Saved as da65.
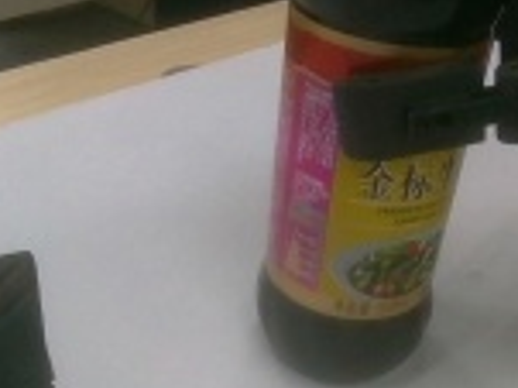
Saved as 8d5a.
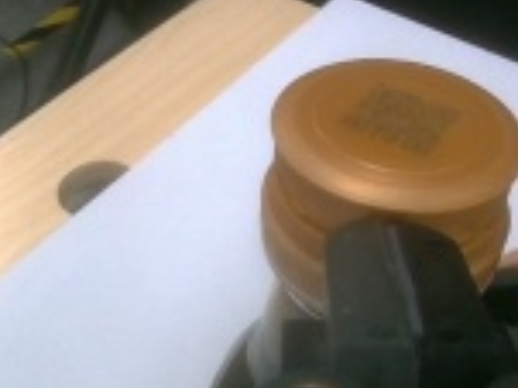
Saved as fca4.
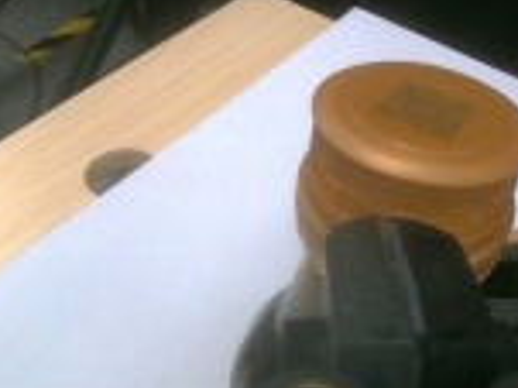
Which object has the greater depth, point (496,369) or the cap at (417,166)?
cap at (417,166)

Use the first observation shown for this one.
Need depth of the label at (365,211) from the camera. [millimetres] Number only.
223

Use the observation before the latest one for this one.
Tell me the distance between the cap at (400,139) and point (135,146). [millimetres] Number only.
404

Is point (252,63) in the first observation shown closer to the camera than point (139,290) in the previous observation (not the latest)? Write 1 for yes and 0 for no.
0

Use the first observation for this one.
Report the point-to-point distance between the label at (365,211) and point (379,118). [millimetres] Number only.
37

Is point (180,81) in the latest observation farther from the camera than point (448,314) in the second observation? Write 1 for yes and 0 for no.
1

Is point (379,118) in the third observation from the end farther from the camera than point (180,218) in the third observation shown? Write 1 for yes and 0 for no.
0

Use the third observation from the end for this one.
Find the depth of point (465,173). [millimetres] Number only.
406

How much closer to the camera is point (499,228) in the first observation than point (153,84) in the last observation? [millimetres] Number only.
207

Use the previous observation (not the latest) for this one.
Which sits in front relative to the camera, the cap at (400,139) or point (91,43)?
cap at (400,139)

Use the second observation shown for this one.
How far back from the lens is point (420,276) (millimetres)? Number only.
90

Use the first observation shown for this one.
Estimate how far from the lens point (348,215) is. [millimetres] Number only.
224

